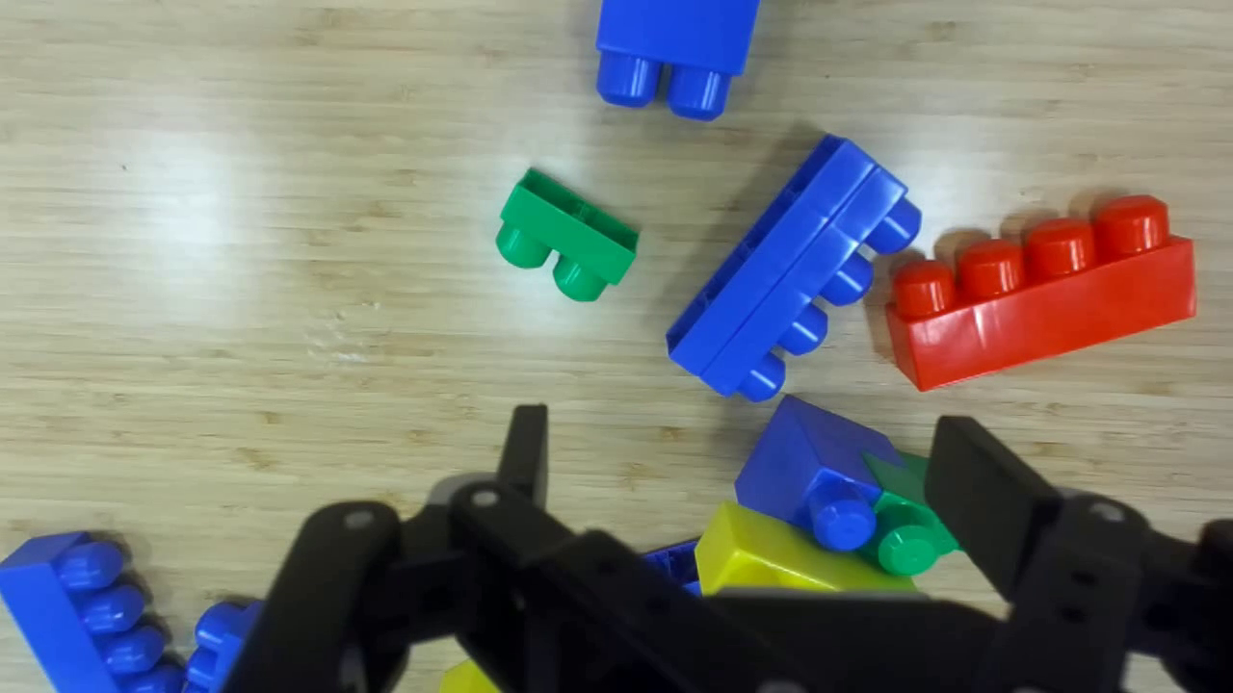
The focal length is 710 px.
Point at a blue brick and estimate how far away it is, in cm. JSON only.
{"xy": [687, 35], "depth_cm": 29.0}
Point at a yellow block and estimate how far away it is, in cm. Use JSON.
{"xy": [755, 551], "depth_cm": 28.7}
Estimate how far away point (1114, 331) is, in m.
0.332
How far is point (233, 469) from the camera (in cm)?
40.9
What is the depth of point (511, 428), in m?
0.140
